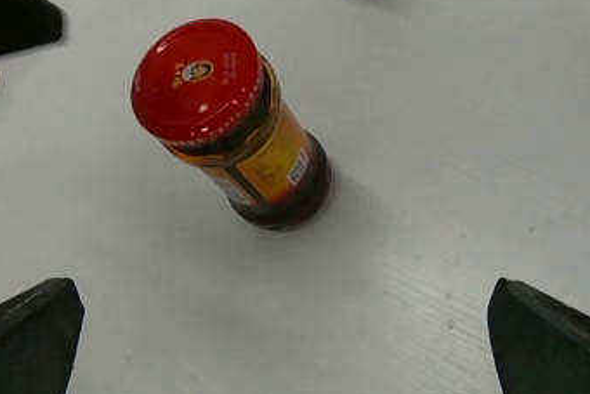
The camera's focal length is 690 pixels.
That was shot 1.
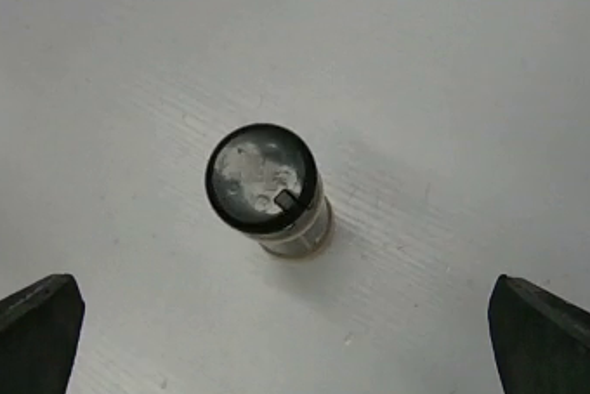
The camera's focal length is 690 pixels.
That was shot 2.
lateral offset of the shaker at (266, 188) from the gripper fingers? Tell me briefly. Something like 0.005 m to the left.
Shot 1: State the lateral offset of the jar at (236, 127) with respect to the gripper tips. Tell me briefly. Something like 0.021 m to the left.
